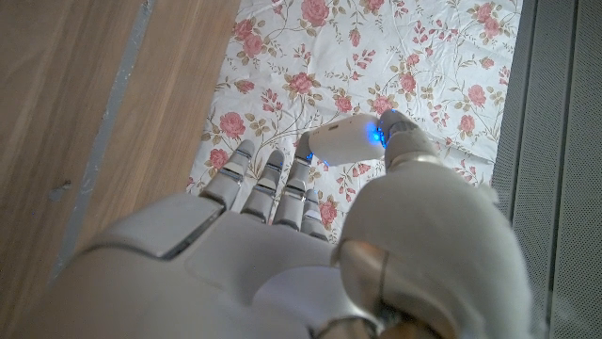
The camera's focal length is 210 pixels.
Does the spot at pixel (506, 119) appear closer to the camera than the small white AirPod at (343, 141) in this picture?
nope
